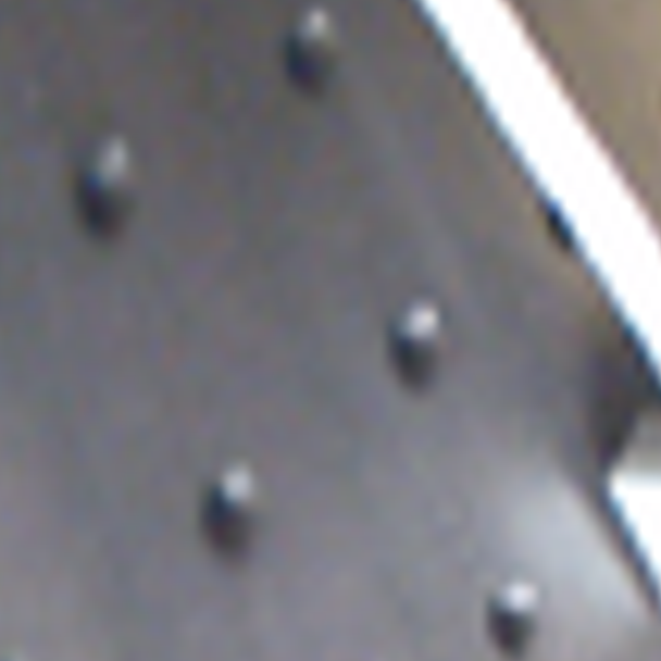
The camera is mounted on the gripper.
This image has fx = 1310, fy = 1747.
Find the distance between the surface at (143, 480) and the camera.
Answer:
4.4 inches from the camera.
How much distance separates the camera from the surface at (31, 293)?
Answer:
It's about 4.3 inches away.
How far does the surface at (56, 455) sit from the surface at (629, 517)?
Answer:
My estimate is 2.5 inches.
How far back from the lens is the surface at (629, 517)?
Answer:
I'd say 5.5 inches.
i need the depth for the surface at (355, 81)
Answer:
I'd estimate 5.1 inches.
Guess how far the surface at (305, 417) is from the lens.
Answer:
The depth is 4.8 inches.
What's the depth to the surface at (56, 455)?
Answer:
About 4.3 inches from the camera.
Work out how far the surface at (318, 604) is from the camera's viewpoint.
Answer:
Looks like 4.8 inches.
